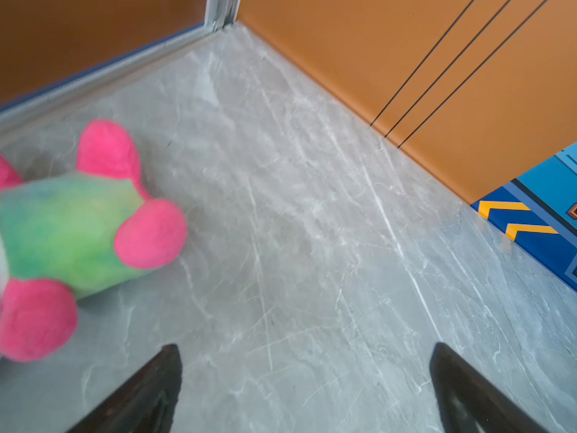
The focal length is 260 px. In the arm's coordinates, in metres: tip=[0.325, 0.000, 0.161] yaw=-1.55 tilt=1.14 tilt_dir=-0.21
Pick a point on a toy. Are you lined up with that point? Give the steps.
Toy: at (50, 239)
Going straight down, the gripper lands at: (225, 383)
Gap right in the picture ~ -0.120 m
Gap up in the picture ~ 0.057 m
Picture right, in the arm's axes = (cos(yaw), sin(yaw)) = (cos(-1.55), sin(-1.55)) = (0.021, -1.000)
Picture up, in the arm's axes = (-sin(yaw), cos(yaw)) = (1.000, 0.021)
Move = gap right * picture right + gap up * picture up = -0.120 * (0.021, -1.000) + 0.057 * (1.000, 0.021) = (0.054, 0.121) m
New position = tip + move = (0.325, 0.000) + (0.054, 0.121) = (0.379, 0.121) m
Length of the move = sqrt(0.054**2 + 0.121**2) = 0.133 m
Lined up (within 0.02 m)? 0.133 >= 0.02, so no
